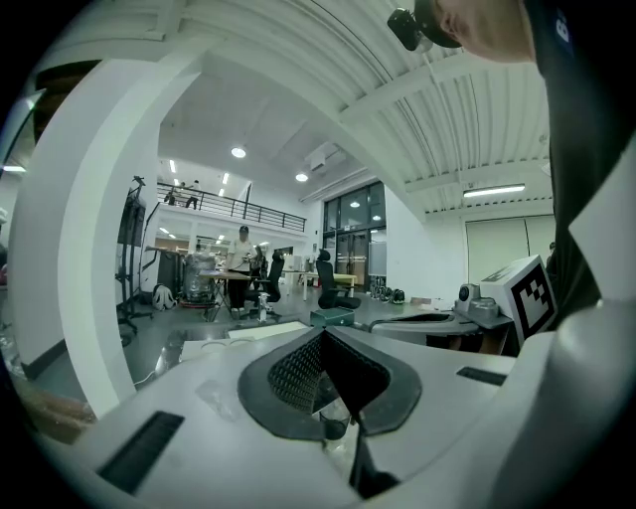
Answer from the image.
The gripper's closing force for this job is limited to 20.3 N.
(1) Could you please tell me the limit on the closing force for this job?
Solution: The closing force is limited to 20.3 N.
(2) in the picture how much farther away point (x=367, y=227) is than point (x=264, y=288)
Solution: ~11.2 ft
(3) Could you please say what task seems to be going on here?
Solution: Possibly setting up or demonstrating a gripper
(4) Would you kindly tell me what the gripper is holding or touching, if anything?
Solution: There seems to be a small clear or shiny item between the gripper's dark fingers, but it is hard to tell what it is.
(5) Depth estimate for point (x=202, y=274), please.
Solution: ~4.9 ft
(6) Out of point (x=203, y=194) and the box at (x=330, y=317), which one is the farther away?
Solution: point (x=203, y=194)
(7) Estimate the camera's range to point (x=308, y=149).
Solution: ~17.7 ft
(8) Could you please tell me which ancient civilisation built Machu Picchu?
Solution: The Inca
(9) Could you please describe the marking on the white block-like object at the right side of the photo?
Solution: It has a black square marker with a blocky white pattern inside it.
